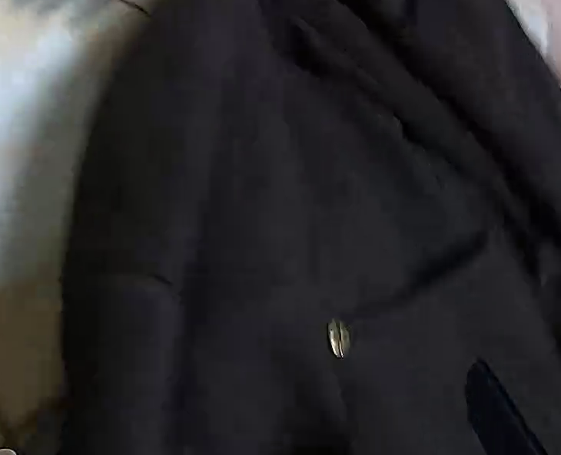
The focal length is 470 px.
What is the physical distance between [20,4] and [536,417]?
20.4 centimetres

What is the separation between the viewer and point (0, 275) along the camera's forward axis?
119 millimetres

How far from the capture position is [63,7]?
164mm

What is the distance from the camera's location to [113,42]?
0.591 feet

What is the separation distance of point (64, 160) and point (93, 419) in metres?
0.09

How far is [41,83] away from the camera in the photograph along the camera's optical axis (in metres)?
0.15

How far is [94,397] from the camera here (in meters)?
0.09

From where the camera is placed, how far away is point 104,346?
0.330ft

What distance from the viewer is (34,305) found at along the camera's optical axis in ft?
0.41

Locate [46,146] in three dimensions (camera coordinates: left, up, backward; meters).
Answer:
(0.077, 0.027, -0.141)

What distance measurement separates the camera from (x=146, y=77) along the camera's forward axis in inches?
5.91

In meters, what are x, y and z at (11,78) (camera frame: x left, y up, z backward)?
(0.093, 0.051, -0.137)

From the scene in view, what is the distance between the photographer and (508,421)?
0.08 meters

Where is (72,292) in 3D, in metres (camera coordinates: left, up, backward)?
(0.053, -0.016, -0.112)

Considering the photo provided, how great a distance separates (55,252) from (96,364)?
0.05m
